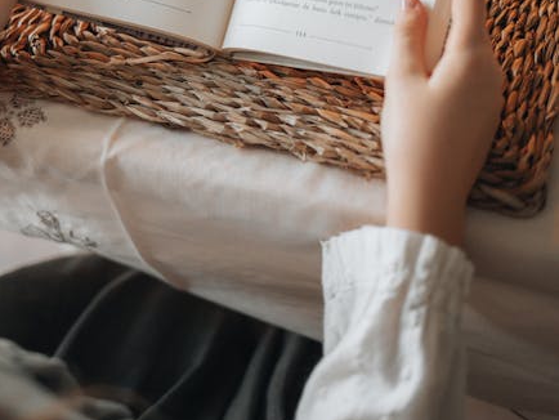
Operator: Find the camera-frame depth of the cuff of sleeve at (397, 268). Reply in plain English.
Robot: 66.3 centimeters.
